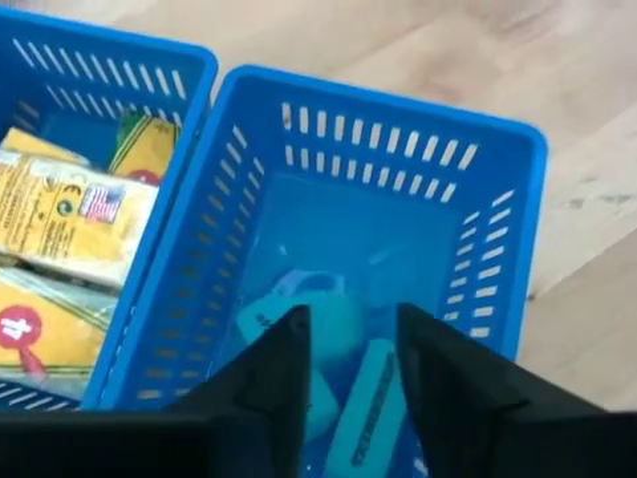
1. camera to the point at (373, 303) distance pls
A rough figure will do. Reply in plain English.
From the lens, the point at (373, 303) is about 7 inches away.
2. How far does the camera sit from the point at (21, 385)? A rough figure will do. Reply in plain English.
From where the picture was taken, the point at (21, 385) is about 6 inches away.
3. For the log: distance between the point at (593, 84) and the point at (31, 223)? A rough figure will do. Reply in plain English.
Going straight from the point at (593, 84) to the point at (31, 223) covers 10 inches.
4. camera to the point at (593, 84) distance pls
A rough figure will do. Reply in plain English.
The point at (593, 84) is at a depth of 8 inches.
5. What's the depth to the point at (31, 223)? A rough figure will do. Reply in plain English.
From the look of it, the point at (31, 223) is 6 inches from the camera.
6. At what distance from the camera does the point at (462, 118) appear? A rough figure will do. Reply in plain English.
Looking through the camera, the point at (462, 118) is about 6 inches away.
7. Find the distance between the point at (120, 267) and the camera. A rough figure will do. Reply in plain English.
The point at (120, 267) has a depth from the camera of 6 inches.
